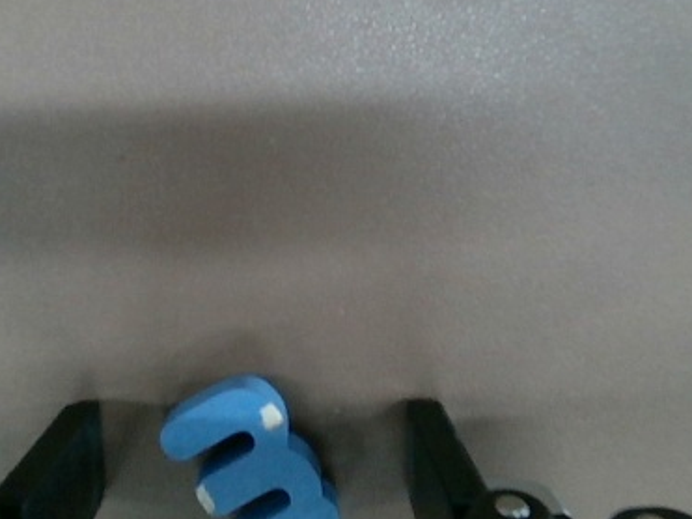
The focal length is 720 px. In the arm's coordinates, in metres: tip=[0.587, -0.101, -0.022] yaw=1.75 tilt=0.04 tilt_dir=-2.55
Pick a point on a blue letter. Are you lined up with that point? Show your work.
Blue letter: pixel (254, 471)
Spot straight below the gripper: (253, 428)
Gap right in the image ≈ 0.002 m
Gap up in the image ≈ 0.001 m
Image right, in the arm's axes = (cos(yaw), sin(yaw)) = (cos(1.75), sin(1.75)) = (-0.178, 0.984)
Image up, in the arm's axes = (-sin(yaw), cos(yaw)) = (-0.984, -0.178)
Move = gap right * image right + gap up * image up = 0.002 * (-0.178, 0.984) + 0.001 * (-0.984, -0.178) = (-0.001, 0.002) m
New position = tip + move = (0.587, -0.101) + (-0.001, 0.002) = (0.586, -0.099) m
Distance to move = sqrt((-0.001)^2 + 0.002^2) = 0.002 m
Lined up (within 0.02 m)? 0.002 < 0.02, so yes
